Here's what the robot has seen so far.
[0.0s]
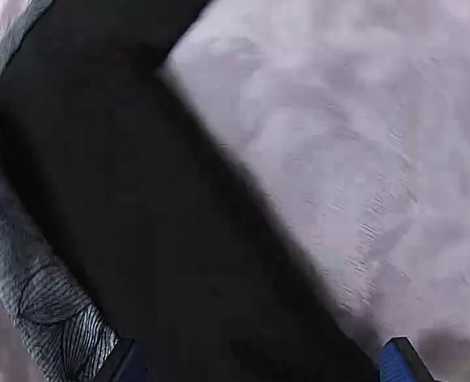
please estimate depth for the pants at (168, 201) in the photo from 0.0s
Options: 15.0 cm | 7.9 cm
15.0 cm
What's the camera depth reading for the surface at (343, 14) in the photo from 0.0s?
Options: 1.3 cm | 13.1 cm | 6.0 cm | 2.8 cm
13.1 cm
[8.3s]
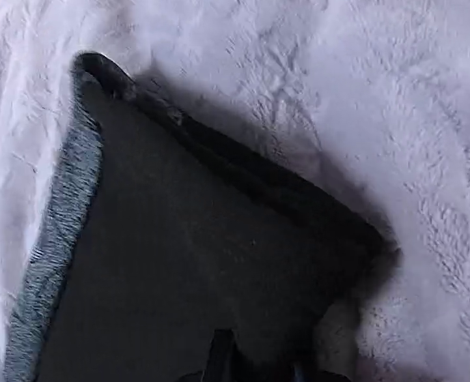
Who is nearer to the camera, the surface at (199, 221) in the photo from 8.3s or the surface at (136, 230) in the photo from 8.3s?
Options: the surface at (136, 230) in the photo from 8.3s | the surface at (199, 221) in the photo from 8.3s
the surface at (199, 221) in the photo from 8.3s
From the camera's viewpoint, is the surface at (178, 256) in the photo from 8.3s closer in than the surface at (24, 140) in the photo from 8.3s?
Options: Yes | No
Yes
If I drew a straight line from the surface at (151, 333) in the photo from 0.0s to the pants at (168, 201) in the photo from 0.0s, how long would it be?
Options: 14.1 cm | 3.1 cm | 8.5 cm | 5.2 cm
5.2 cm
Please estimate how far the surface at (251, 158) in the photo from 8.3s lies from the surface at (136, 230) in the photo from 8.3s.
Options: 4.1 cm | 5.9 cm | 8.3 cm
5.9 cm
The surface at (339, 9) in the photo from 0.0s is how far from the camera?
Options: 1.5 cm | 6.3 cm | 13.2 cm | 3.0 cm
13.2 cm
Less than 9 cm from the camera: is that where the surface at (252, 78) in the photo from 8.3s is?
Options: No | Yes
No
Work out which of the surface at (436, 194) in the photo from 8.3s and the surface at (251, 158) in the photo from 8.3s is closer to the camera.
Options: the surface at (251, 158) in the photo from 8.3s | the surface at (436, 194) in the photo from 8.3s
the surface at (436, 194) in the photo from 8.3s
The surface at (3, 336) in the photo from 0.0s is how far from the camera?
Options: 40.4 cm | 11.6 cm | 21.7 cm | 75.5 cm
21.7 cm
